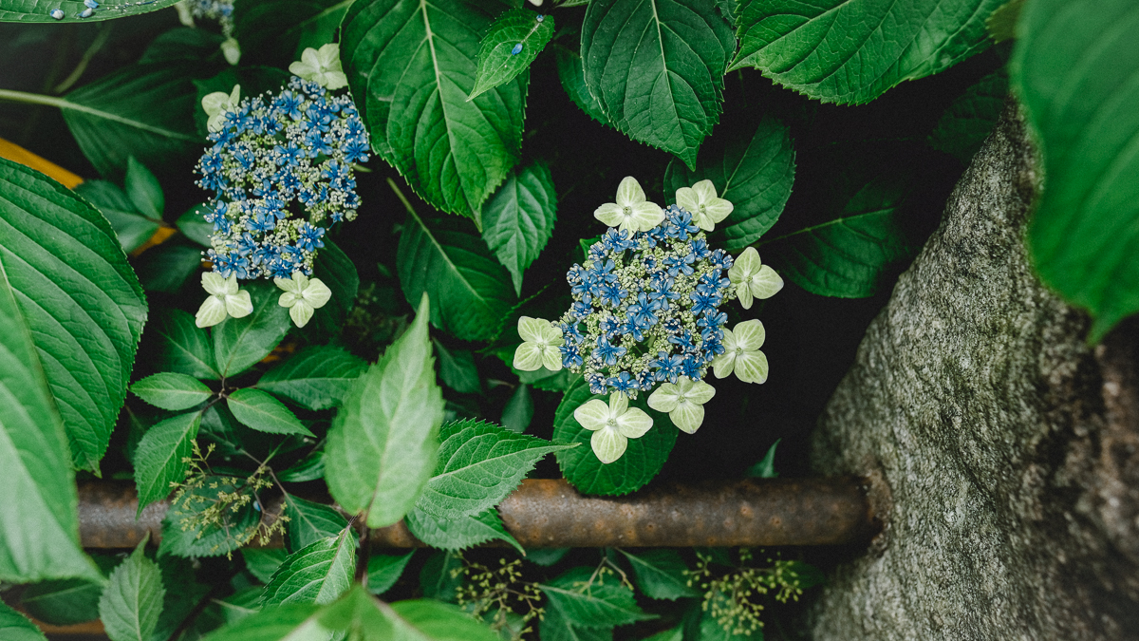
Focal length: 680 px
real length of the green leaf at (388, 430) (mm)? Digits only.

103

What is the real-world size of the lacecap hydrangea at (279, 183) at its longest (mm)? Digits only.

178

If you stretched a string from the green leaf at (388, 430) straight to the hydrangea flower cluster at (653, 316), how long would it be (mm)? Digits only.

158

